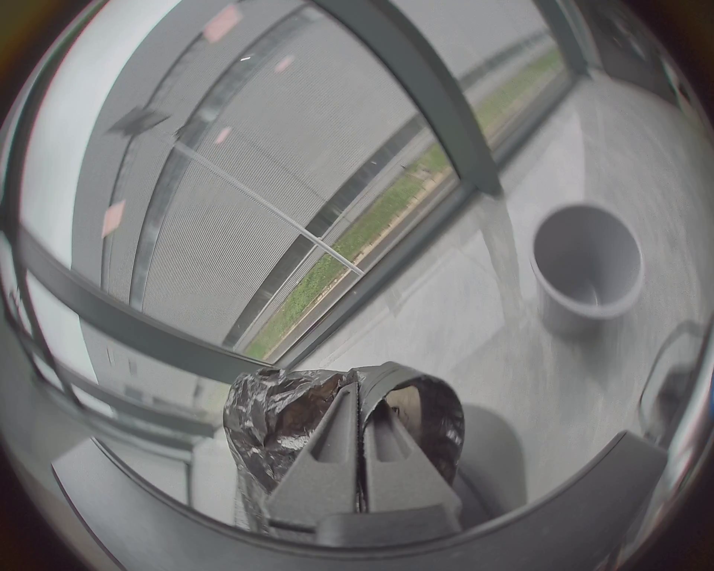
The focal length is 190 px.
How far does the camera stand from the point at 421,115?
0.52 m

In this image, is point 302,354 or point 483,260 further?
point 302,354

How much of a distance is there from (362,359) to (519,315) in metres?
0.56

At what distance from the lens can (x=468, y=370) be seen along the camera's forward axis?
46.0 centimetres

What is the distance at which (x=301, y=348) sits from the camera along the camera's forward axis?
956 millimetres

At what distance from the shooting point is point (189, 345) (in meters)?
0.77

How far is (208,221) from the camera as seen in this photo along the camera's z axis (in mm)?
558

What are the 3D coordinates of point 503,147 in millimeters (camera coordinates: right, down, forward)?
(645, -621, 598)

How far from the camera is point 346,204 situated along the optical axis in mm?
681

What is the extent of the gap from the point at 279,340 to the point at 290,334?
0.08 metres

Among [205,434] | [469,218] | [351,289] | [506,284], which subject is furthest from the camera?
[205,434]

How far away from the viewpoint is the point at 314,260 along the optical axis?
76.7cm

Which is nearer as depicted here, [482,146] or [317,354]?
[482,146]

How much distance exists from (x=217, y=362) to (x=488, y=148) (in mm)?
1521

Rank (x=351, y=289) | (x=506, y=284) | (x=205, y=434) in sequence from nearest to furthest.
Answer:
(x=506, y=284) < (x=351, y=289) < (x=205, y=434)

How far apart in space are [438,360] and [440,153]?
756 mm

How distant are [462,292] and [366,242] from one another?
41.3 centimetres

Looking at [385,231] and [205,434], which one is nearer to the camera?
[385,231]

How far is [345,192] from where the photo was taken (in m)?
0.66

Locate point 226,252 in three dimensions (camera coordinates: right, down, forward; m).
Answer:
(-0.502, -0.134, 0.645)

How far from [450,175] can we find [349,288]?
2.207ft

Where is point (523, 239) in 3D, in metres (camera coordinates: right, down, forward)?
(0.534, -0.153, 0.488)

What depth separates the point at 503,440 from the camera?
0.31 metres
